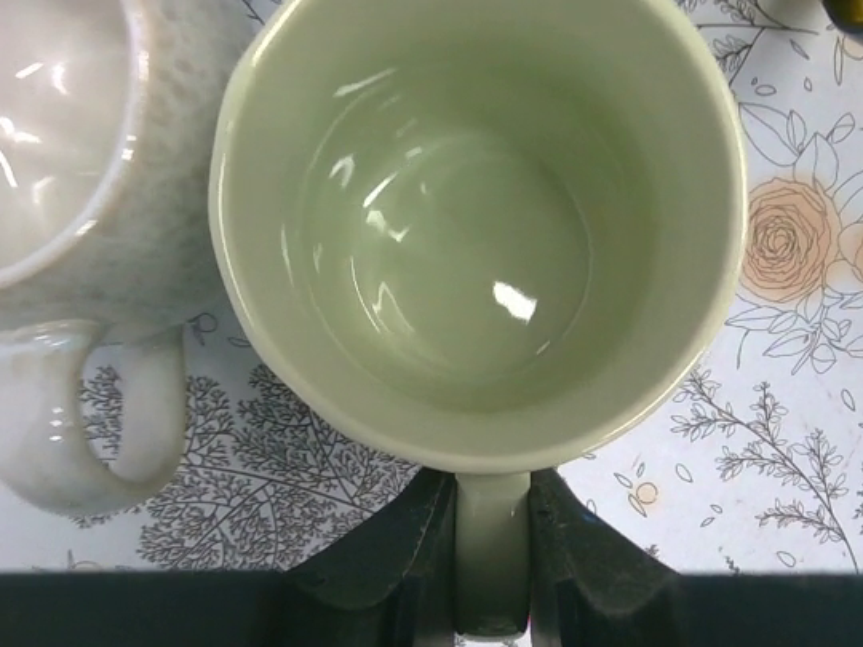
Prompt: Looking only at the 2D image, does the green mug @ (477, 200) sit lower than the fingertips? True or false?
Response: False.

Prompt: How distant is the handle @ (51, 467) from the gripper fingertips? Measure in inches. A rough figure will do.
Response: 3 in away.

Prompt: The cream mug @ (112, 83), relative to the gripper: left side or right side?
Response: Left, I think.

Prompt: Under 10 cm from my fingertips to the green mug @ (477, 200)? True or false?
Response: true

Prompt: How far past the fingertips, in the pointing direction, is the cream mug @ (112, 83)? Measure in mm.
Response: The cream mug @ (112, 83) is 92 mm ahead.

